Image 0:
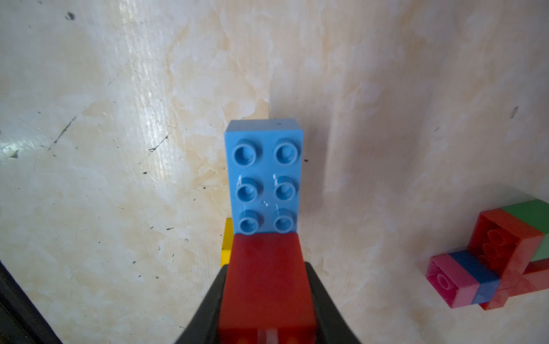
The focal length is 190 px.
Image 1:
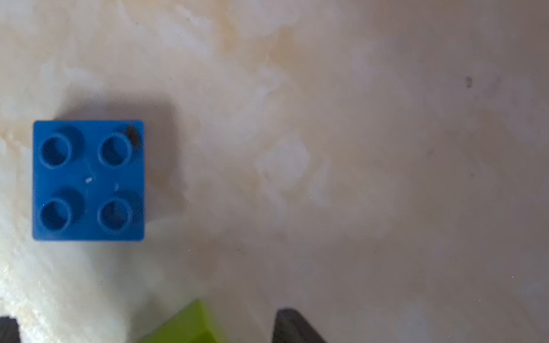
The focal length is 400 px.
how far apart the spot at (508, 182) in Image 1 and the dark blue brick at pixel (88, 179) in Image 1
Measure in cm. Estimated: 13.4 cm.
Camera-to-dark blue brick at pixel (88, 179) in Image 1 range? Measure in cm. About 10.2 cm from the camera.
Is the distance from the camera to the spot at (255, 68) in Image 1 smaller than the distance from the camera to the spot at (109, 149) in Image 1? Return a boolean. False
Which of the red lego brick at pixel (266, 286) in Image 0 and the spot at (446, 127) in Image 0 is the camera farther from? Farther: the spot at (446, 127) in Image 0
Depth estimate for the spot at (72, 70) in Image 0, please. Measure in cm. The camera is 11.1 cm from the spot at (72, 70) in Image 0.
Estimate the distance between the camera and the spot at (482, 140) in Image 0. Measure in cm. It's roughly 15.1 cm from the lens.
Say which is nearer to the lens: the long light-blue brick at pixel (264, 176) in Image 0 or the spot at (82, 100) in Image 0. The long light-blue brick at pixel (264, 176) in Image 0 is nearer the lens.
